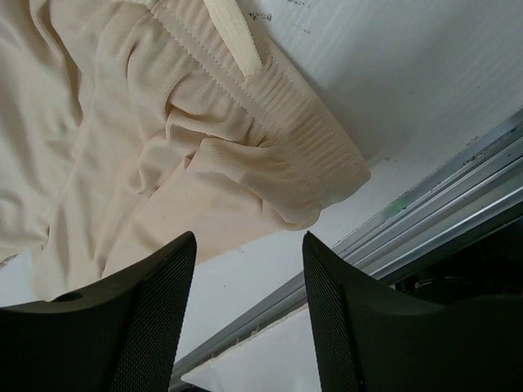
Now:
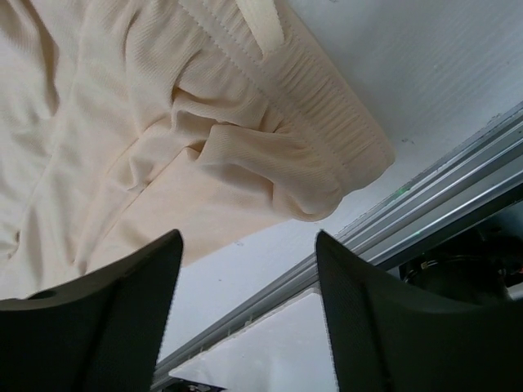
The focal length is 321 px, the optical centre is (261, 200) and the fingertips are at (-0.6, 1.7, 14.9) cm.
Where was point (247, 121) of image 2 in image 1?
[232, 135]
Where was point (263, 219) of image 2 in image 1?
[257, 227]
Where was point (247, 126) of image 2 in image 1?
[232, 140]
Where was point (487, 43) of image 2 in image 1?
[456, 69]
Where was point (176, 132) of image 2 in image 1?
[171, 143]
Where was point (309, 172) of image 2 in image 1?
[286, 184]
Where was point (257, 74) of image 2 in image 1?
[241, 95]
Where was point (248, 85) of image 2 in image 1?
[232, 104]
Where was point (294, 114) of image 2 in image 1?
[276, 131]
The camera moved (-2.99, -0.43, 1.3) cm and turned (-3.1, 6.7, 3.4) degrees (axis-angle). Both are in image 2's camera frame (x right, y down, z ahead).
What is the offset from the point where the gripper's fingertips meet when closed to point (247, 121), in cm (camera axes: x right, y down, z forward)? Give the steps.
In image 1: (232, 135)
Lens distortion: small
Without the rotation = (232, 135) rotated by (3.1, -6.7, -3.4) degrees = (188, 118)
Disparity in x = 188 - 247 = -59 px
Pixels from centre = 188 - 261 = -73 px
Depth = (focal length × move right - pixels from centre × move ahead) / disparity = (321 × (-2.99) - (-73) × 1.3) / (-59) = (-959.79 - (-94.9)) / (-59) = -864.89 / (-59) = 14.7 cm
Right of the camera = (x - centre x) × depth / focal length = (247 - 261) × 14.7 / 321 = -0.6 cm
Down from the camera = (y - centre y) × depth / focal length = (121 - 200) × 14.7 / 321 = -3.6 cm
From the fingertips = (right, down, depth) - fingertips = (-0.6, -3.6, 14.7) - (-0.6, 1.7, 14.9) = (0.0, -5.3, -0.2) cm
Between the fingers? no
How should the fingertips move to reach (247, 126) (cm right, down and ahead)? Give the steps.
In image 1: (232, 140)
Lens distortion: small
Without the rotation = (232, 140) rotated by (3.1, -6.7, -3.4) degrees = (189, 124)
Disparity in x = 189 - 247 = -58 px
Pixels from centre = 189 - 261 = -72 px
Depth = (focal length × move right - pixels from centre × move ahead) / disparity = (321 × (-2.99) - (-72) × 1.3) / (-58) = (-959.79 - (-93.6)) / (-58) = -866.19 / (-58) = 14.9 cm
Right of the camera = (x - centre x) × depth / focal length = (247 - 261) × 14.9 / 321 = -0.6 cm
Down from the camera = (y - centre y) × depth / focal length = (126 - 200) × 14.9 / 321 = -3.4 cm
From the fingertips = (right, down, depth) - fingertips = (-0.6, -3.4, 14.9) - (-0.6, 1.7, 14.9) = (0.0, -5.1, 0.0) cm
Between the fingers? no
